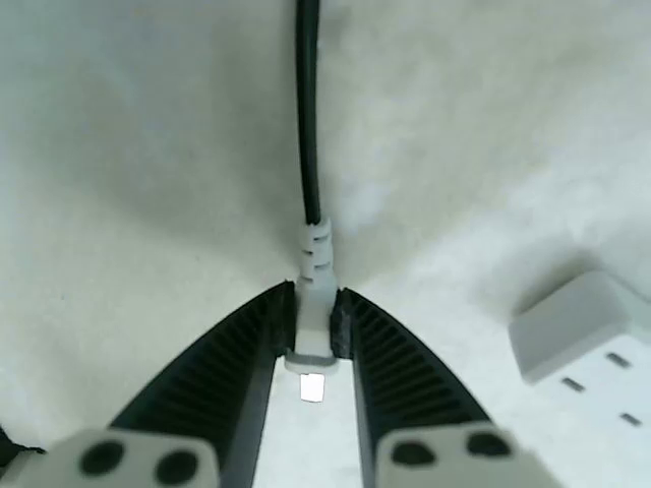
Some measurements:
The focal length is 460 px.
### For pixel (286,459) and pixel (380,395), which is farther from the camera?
Pixel (286,459)

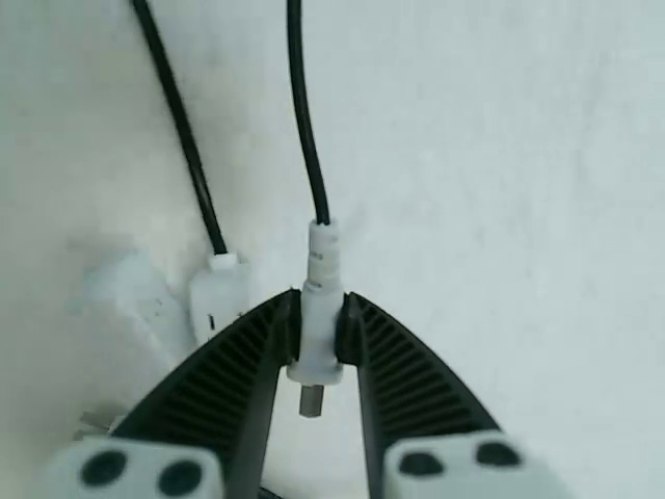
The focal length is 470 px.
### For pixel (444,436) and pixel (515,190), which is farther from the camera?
Pixel (515,190)

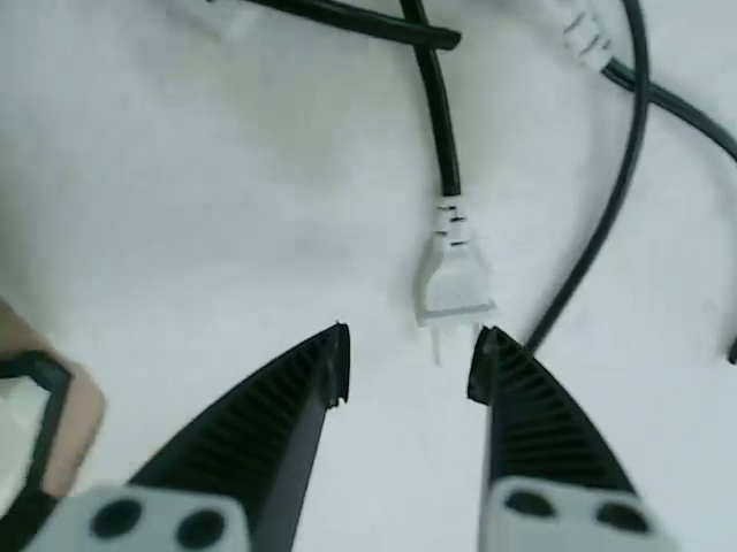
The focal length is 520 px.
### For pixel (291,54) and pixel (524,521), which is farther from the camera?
Pixel (291,54)

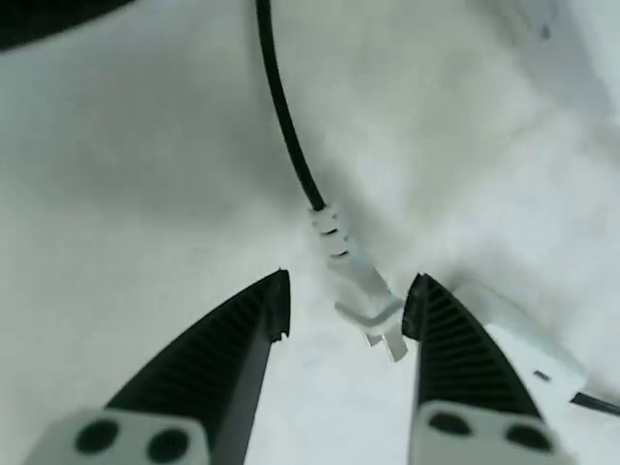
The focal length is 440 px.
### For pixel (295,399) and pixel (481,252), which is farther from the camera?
Pixel (295,399)

